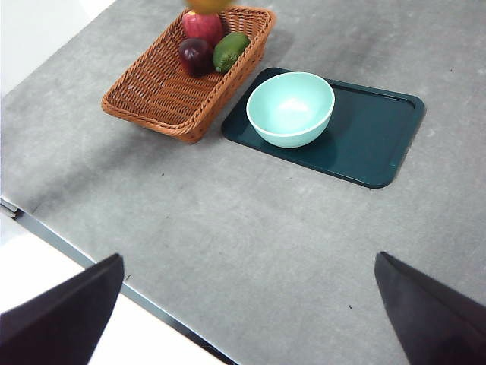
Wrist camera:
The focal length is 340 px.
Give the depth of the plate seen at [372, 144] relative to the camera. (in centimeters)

46.4

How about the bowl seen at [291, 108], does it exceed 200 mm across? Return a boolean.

false

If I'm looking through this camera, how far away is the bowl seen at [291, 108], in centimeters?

51.4

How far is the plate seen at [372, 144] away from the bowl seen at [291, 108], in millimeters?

130

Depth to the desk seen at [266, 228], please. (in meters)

0.435

